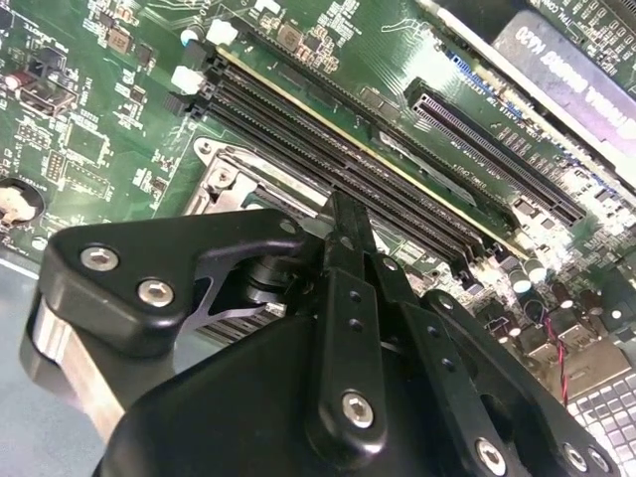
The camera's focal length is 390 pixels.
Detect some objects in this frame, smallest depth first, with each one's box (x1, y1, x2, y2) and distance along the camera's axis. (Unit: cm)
- green computer motherboard: [0, 0, 636, 314]; 17.6 cm
- red and black wire: [543, 311, 568, 407]; 18.6 cm

